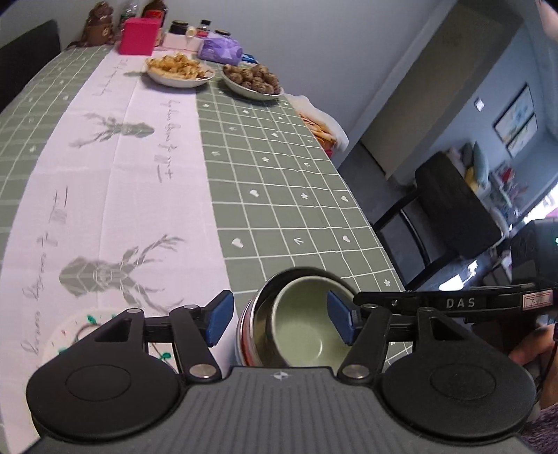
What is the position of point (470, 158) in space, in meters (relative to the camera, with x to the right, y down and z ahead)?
(2.090, -0.816, 2.198)

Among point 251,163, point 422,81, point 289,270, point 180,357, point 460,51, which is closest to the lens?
point 180,357

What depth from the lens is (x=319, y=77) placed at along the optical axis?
45.46 inches

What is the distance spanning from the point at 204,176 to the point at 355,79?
1.25m

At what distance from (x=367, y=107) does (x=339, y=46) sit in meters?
0.49

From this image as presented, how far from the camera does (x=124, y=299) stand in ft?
0.77

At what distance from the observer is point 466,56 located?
4.950 feet

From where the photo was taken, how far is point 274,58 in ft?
3.27

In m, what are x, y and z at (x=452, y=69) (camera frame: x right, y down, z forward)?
(1.624, -1.542, 1.675)

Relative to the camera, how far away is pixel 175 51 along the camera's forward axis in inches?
28.04

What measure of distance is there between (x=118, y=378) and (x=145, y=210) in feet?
0.98

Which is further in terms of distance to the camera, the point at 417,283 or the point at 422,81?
the point at 422,81

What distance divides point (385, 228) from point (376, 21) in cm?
148.9

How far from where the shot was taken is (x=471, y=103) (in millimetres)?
1684

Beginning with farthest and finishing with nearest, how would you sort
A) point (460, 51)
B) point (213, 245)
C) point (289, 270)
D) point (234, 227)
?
point (460, 51) → point (234, 227) → point (213, 245) → point (289, 270)

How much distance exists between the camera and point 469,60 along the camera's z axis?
1494 millimetres

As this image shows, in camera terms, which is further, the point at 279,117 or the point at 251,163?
the point at 279,117

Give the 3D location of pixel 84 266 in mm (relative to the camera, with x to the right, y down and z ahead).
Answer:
(-218, 37, 229)

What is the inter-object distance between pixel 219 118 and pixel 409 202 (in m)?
0.79

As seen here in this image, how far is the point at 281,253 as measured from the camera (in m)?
0.36

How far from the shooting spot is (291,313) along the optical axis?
0.783 feet

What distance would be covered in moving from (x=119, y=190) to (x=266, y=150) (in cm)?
30.1

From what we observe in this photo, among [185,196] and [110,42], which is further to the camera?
[110,42]
